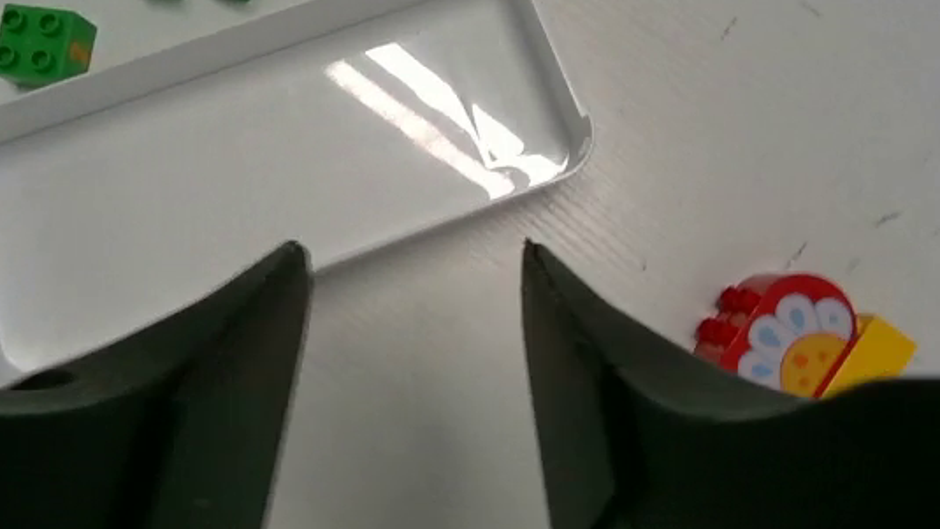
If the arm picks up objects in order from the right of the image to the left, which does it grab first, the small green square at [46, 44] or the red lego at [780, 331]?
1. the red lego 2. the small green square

1. the red lego

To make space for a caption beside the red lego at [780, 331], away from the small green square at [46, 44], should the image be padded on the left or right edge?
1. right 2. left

1. right

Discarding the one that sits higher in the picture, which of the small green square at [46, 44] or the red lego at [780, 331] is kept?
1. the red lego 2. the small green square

1. the red lego

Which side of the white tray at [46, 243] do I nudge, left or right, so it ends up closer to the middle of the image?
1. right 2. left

2. left

